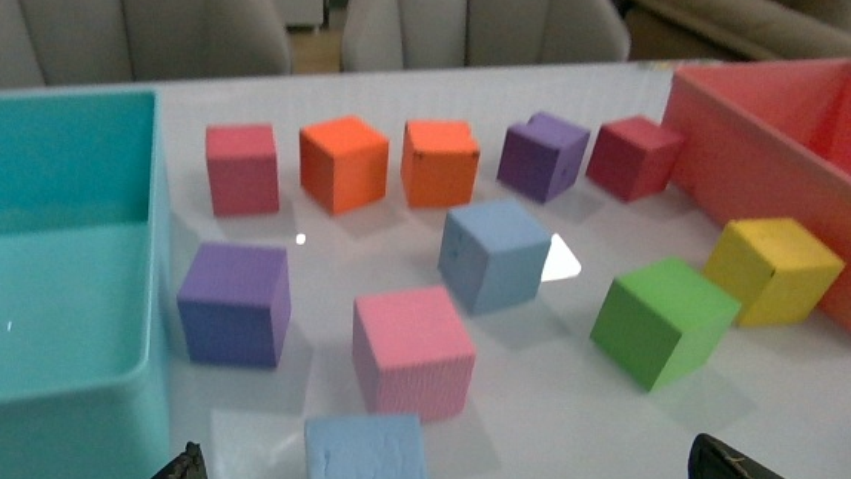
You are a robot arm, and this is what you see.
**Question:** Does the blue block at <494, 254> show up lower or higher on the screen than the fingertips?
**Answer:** higher

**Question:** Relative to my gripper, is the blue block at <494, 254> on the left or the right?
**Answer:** right

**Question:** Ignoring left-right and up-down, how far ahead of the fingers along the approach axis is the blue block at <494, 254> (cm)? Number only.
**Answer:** 30.1

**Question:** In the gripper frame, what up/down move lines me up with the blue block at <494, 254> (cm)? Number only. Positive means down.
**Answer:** 9.9

